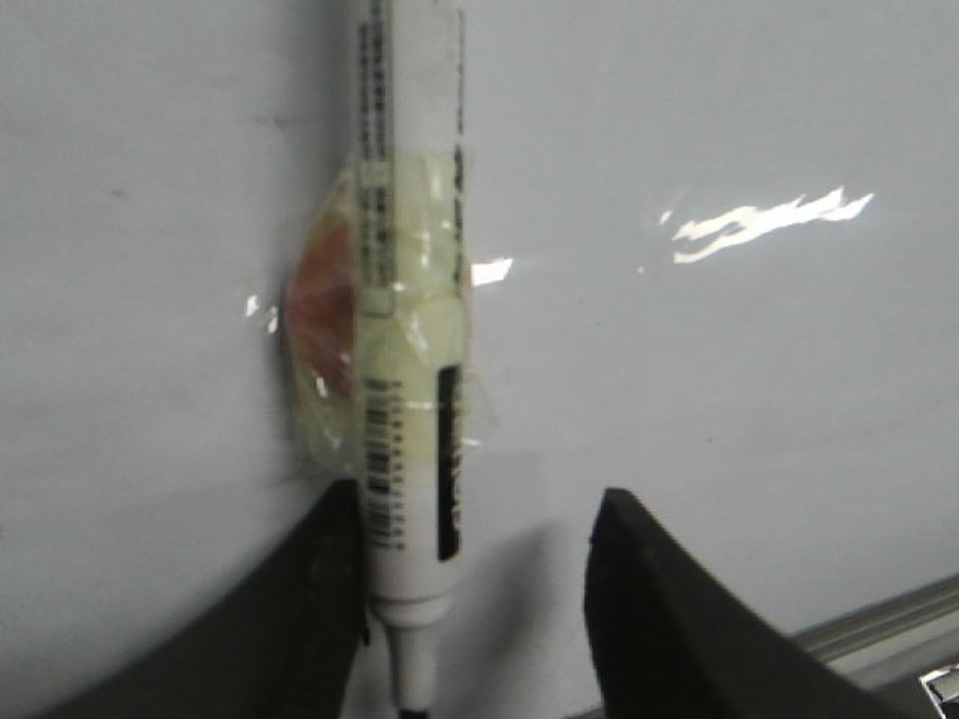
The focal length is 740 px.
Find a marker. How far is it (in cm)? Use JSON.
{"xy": [408, 41], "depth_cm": 9.7}
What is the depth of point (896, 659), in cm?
16.6
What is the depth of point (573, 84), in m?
0.13
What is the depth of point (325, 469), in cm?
12.1
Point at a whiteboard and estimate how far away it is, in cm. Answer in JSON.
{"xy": [717, 328], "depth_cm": 14.3}
